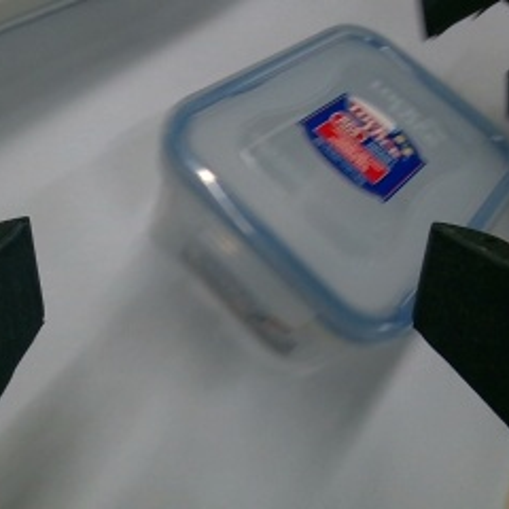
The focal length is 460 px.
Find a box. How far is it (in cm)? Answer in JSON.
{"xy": [340, 168], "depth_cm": 14.1}
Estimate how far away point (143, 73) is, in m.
0.22
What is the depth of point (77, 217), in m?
0.17
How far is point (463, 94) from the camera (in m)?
0.29
